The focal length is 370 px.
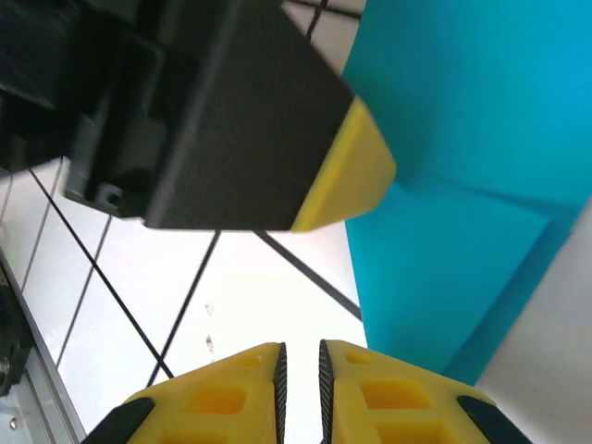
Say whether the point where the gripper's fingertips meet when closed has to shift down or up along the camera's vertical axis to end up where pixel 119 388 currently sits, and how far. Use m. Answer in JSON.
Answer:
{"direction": "down", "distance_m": 0.070}

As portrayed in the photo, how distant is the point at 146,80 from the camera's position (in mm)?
81

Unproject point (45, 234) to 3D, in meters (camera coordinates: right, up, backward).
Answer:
(-0.219, -0.007, -0.318)

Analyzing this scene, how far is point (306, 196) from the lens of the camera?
0.294ft

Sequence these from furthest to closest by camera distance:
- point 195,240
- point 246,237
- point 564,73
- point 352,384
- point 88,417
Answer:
1. point 88,417
2. point 195,240
3. point 246,237
4. point 564,73
5. point 352,384

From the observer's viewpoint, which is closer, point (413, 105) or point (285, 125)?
point (285, 125)

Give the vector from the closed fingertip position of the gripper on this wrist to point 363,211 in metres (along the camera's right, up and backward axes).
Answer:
(0.019, 0.039, -0.019)

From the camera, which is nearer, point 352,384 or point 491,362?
point 352,384

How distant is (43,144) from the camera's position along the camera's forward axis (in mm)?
83

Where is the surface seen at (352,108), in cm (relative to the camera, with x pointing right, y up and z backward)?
(1.3, 2.7, -8.3)

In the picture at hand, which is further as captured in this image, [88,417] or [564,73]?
[88,417]

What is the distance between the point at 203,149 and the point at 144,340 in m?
0.179

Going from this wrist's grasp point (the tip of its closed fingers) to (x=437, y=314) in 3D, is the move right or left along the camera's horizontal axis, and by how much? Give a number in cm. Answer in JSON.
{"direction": "right", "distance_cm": 4.5}

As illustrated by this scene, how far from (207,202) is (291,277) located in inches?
3.16

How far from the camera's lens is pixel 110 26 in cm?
7.5

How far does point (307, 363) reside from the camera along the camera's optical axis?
0.150 m

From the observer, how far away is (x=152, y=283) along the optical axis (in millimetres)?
218

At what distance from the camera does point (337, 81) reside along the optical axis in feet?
0.262

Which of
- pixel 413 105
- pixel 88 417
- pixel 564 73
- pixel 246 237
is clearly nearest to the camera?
pixel 564 73

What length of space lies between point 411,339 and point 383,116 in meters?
0.081

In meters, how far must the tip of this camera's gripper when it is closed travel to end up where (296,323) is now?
0.062

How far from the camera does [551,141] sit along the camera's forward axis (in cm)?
10.4

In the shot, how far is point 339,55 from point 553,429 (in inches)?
5.80

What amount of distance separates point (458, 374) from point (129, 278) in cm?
19.8

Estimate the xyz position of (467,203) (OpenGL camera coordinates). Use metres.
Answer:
(0.055, 0.007, -0.116)

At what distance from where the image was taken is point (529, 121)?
0.108m

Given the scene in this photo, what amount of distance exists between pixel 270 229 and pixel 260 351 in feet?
0.094
